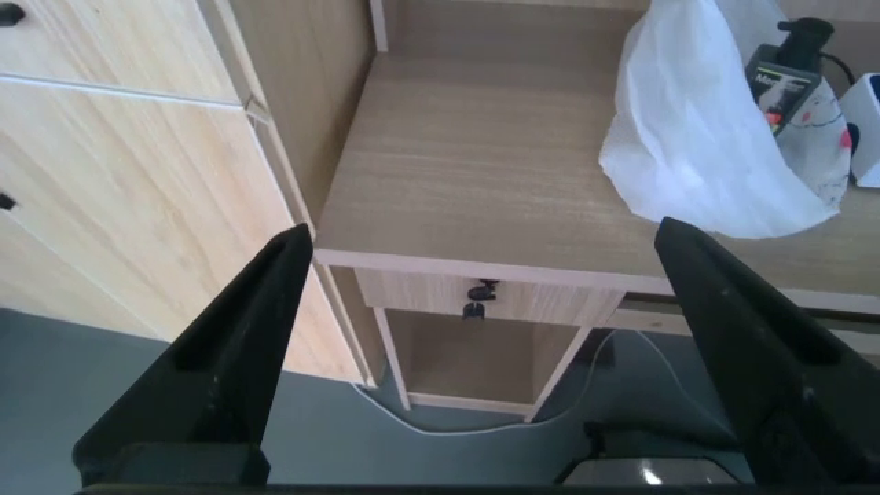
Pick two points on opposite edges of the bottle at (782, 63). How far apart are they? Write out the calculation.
True size ≈ 6.3 cm
Edges: (761, 46), (813, 88)
Size in the image = √((813 - 761)² + (88 - 46)²) = 67 px
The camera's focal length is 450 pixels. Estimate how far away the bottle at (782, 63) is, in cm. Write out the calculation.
Depth = focal length · true size / size in the image = 450 · 6.3 / 67 = 42.3 cm
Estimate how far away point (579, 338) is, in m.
0.596
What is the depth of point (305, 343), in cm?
83.7
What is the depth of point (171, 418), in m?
0.071
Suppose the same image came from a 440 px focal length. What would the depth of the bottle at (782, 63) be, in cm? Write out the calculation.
Depth = focal length · true size / size in the image = 440 · 6.3 / 67 = 41.4 cm
